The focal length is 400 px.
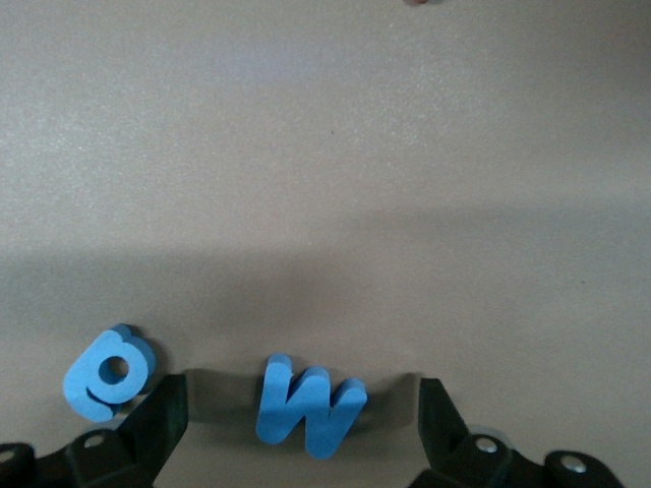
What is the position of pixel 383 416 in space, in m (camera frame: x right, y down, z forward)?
(0.021, 0.065, 0.151)

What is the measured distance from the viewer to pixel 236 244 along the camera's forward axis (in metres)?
0.140

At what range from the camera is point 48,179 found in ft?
0.442

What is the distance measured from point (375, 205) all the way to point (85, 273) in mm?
106

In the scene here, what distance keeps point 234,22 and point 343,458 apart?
163 millimetres

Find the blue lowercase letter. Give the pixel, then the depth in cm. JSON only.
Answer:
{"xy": [109, 371], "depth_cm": 14.2}

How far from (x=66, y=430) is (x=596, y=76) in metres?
0.232

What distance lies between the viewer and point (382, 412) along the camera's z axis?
0.151 meters

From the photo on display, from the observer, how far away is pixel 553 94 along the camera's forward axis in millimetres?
137

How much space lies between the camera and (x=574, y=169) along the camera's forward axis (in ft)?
0.463

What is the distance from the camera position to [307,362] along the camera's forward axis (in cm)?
14.7

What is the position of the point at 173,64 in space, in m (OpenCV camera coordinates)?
(-0.052, -0.062, 0.131)

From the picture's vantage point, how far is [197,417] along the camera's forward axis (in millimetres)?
149

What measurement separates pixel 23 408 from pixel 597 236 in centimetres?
22.2

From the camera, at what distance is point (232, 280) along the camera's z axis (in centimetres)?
14.2
